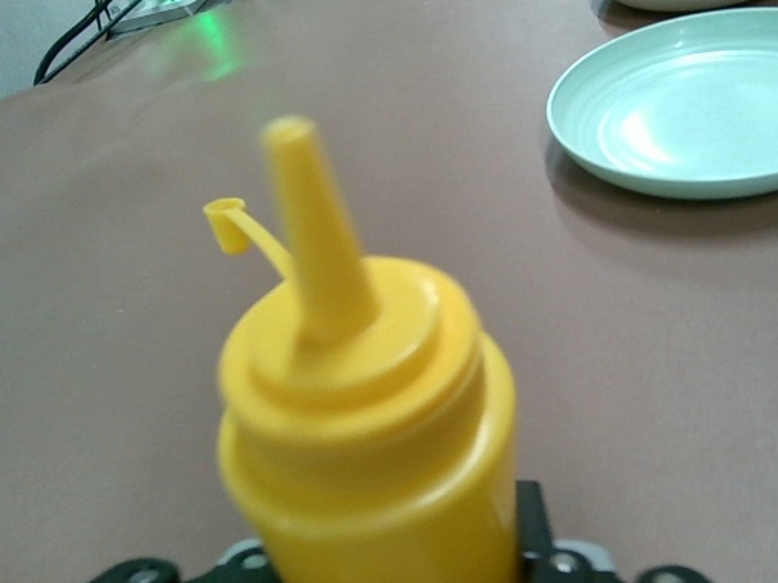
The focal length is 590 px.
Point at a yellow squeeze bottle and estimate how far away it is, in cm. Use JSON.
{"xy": [366, 441], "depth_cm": 8.0}
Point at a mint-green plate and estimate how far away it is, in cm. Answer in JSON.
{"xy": [726, 103], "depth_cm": 36.2}
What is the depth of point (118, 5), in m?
0.897
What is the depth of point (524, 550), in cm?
12.3
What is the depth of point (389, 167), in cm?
42.2
